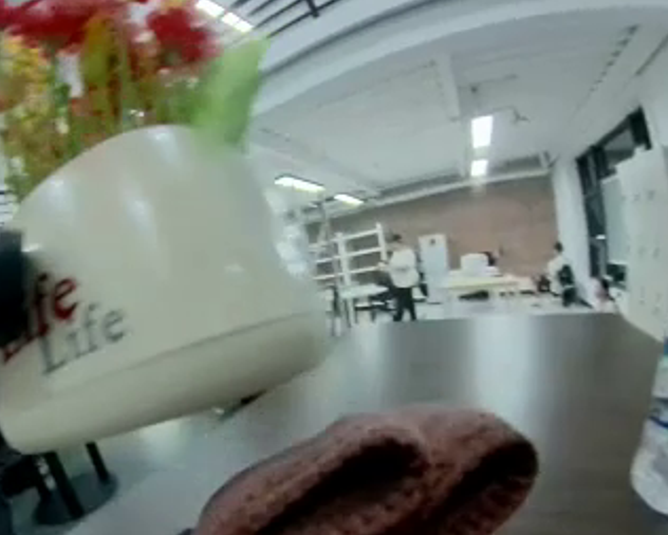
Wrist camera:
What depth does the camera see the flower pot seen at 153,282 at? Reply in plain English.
0.060 m.

